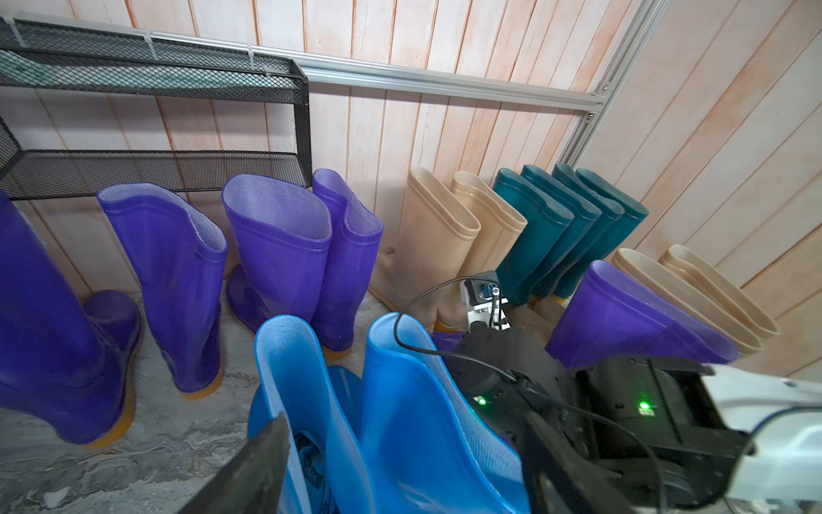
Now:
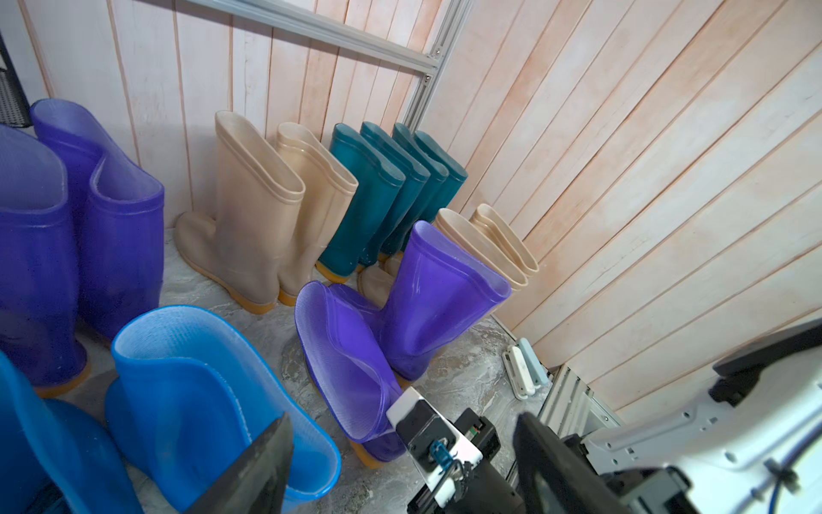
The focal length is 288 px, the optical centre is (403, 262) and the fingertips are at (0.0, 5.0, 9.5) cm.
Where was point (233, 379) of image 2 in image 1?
[442, 384]
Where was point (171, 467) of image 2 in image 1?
[373, 450]
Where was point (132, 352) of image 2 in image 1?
[379, 343]
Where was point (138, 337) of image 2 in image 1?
[382, 332]
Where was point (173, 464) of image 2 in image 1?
[376, 449]
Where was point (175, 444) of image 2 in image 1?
[381, 430]
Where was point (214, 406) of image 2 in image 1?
[426, 405]
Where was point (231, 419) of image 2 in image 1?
[444, 419]
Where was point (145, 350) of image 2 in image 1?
[386, 343]
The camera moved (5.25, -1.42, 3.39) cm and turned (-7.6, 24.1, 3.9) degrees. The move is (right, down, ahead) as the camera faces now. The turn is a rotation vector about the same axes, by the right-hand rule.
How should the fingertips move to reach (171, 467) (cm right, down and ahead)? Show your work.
Match in image 1: (373, 450)
Lens distortion: small
Corrected for the turn = (373, 450) rotated by (7.6, -24.1, -3.9) degrees = (258, 425)
Parallax in x = 258 - 171 = 87 px
Pixels from centre = 258 - 403 = -145 px
Depth = (focal length * move right - pixels from centre * move ahead) / parallax = (288 * 5.25 - (-145) * 3.39) / 87 = (1512 - (-491.55)) / 87 = 2003.55 / 87 = 23.0 cm
Right of the camera: about -18.7 cm
Down from the camera: about 15.4 cm
From the fingertips = (right, down, depth) - fingertips = (-18.7, 15.4, 23.0) - (0.0, 5.0, 9.5) = (-18.7, 10.4, 13.5) cm
Would closing now pinch that exact spot? no
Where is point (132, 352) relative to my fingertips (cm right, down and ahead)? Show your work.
Match in image 1: (379, 343)
Lens distortion: small
Corrected for the turn = (379, 343) rotated by (7.6, -24.1, -3.9) degrees = (252, 316)
Parallax in x = 252 - 132 = 120 px
Pixels from centre = 252 - 403 = -151 px
Depth = (focal length * move right - pixels from centre * move ahead) / parallax = (288 * 5.25 - (-151) * 3.39) / 120 = (1512 - (-511.89)) / 120 = 2023.89 / 120 = 16.9 cm
Right of the camera: about -16.0 cm
Down from the camera: about 4.9 cm
From the fingertips = (right, down, depth) - fingertips = (-16.0, 4.9, 16.9) - (0.0, 5.0, 9.5) = (-16.0, -0.1, 7.4) cm
Would closing now pinch that exact spot? no
